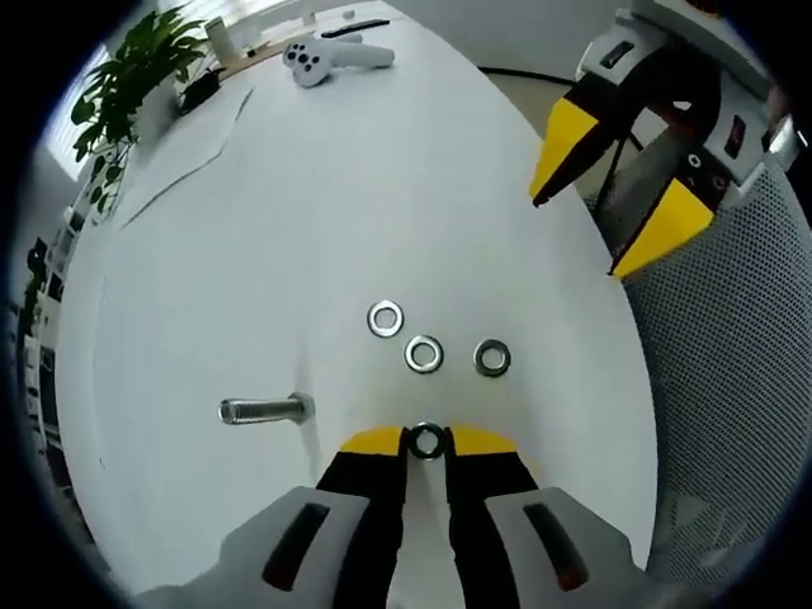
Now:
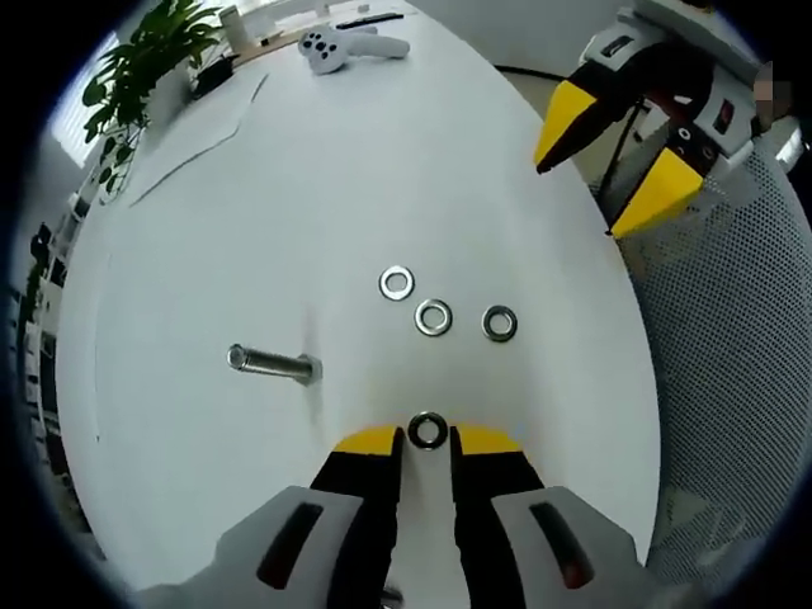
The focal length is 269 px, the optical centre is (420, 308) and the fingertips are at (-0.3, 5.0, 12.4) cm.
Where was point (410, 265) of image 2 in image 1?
[399, 300]
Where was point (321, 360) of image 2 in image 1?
[313, 397]
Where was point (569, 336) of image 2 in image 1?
[565, 365]
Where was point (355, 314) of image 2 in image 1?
[345, 346]
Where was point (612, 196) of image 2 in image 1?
[610, 212]
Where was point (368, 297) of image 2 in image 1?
[357, 332]
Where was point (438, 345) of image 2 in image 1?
[429, 381]
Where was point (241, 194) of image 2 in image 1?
[228, 220]
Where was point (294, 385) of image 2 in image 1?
[288, 420]
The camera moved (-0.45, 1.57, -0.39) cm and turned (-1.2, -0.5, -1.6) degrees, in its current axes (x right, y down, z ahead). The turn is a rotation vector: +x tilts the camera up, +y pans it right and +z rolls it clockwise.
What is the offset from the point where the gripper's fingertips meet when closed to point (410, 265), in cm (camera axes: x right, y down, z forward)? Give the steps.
In image 1: (399, 300)
Lens distortion: small
Without the rotation = (399, 300) rotated by (1.2, 0.5, 1.6) degrees = (402, 294)
Shift in y = 294 − 265 = 29 px
Pixels from centre = 294 − 308 = -14 px
Depth = (focal length × move down − pixels from centre × move ahead) / shift = (269 × 1.57 − (-14) × (-0.39)) / 29 = (422.33 − 5.46) / 29 = 416.87 / 29 = 14.4 cm
Right of the camera = (x − centre x) × depth / focal length = (410 − 420) × 14.4 / 269 = -0.5 cm
Down from the camera = (y − centre y) × depth / focal length = (265 − 308) × 14.4 / 269 = -2.3 cm
From the fingertips = (right, down, depth) − fingertips = (-0.5, -2.3, 14.4) − (-0.3, 5.0, 12.4) = (-0.2, -7.3, 2.0) cm
Between the fingers? no
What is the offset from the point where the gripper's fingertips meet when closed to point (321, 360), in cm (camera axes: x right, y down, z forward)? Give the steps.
In image 1: (313, 397)
Lens distortion: too large to triangulate
Depth ≈ 13.5 cm
Right of the camera ≈ -5.3 cm
Down from the camera ≈ 2.8 cm
From the fingertips = (right, down, depth) − fingertips = (-5.3, 2.8, 13.5) − (-0.3, 5.0, 12.4) = (-5.0, -2.2, 1.1) cm
Between the fingers? no
